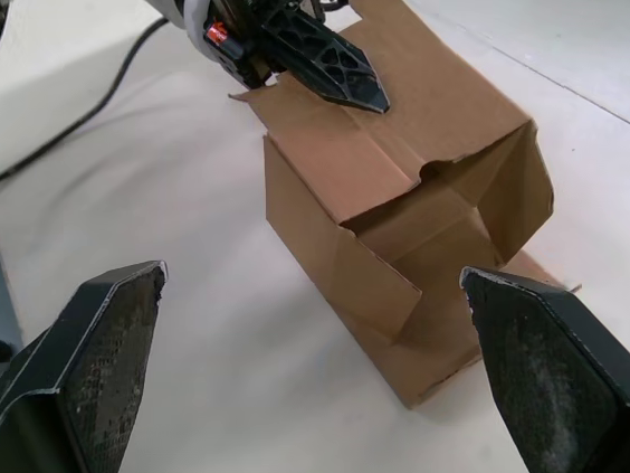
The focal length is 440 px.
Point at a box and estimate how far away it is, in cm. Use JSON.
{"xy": [455, 134], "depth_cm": 17.8}
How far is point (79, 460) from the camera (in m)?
0.062
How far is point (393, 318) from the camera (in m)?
0.194
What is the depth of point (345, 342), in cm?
21.7
